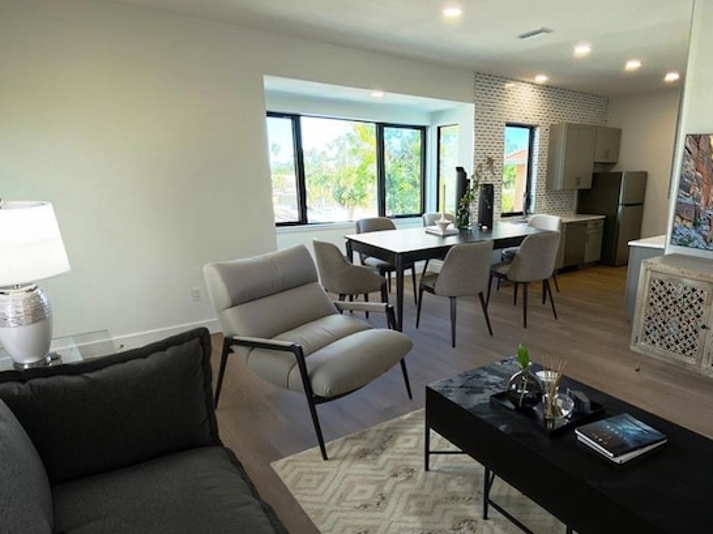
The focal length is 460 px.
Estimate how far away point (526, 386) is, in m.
1.918
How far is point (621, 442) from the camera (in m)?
1.608
